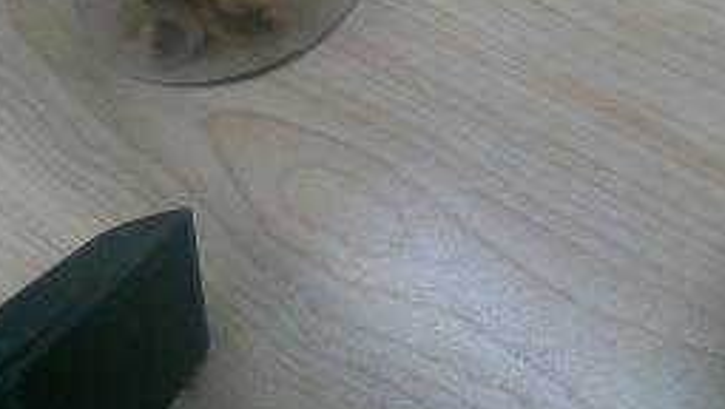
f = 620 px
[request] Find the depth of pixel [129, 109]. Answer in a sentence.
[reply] The camera is separated from pixel [129, 109] by 12.3 centimetres.
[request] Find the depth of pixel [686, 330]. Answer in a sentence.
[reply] The camera is separated from pixel [686, 330] by 9.1 centimetres.
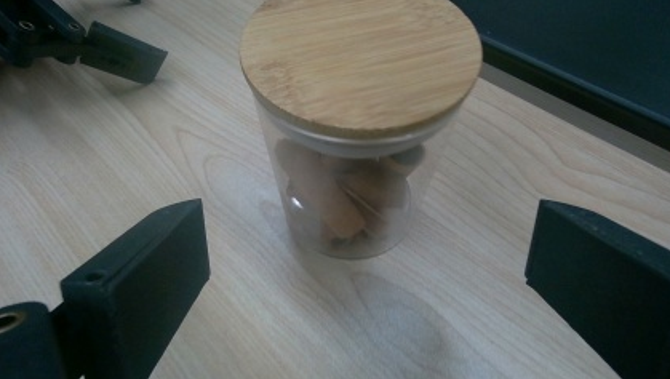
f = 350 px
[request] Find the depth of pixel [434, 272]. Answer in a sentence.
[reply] The camera is separated from pixel [434, 272] by 15.2 centimetres.
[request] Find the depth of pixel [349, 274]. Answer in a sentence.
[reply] The camera is separated from pixel [349, 274] by 15.2 centimetres.
